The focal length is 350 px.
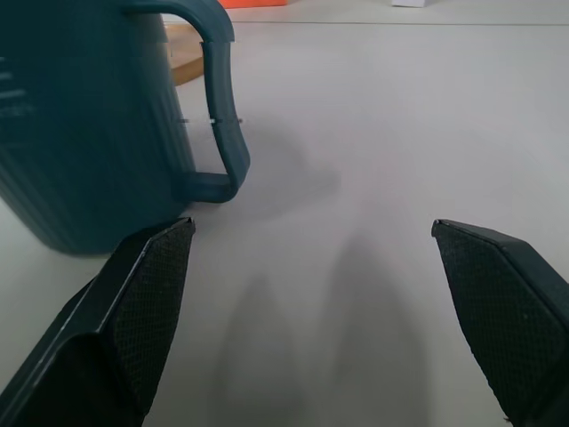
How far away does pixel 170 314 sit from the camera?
0.079 metres

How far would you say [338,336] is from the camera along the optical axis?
11.1 cm

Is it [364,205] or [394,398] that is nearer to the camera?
[394,398]

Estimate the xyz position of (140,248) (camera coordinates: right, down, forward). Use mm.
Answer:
(-29, 7, 71)

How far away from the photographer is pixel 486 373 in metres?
0.073

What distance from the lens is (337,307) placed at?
0.388ft

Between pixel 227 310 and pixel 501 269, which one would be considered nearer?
pixel 501 269

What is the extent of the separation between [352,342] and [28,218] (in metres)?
0.125

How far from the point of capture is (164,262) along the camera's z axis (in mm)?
78

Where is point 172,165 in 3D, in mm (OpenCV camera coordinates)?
(-43, -19, 139)

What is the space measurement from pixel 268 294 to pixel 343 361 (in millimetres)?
34

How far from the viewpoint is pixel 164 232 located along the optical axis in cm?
8.1

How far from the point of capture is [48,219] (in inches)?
5.03

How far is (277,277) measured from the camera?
12.9 cm

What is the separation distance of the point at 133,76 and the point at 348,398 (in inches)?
4.66

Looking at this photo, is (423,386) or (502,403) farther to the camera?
(423,386)

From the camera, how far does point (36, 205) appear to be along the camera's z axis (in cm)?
12.3

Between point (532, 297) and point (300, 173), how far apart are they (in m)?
0.125

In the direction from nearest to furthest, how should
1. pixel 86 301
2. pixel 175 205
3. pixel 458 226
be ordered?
pixel 86 301
pixel 458 226
pixel 175 205

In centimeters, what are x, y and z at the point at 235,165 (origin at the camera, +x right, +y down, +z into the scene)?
(-1.7, -1.8, 13.3)

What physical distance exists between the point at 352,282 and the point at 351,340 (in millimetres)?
22

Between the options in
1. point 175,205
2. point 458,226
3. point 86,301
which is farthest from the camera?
point 175,205
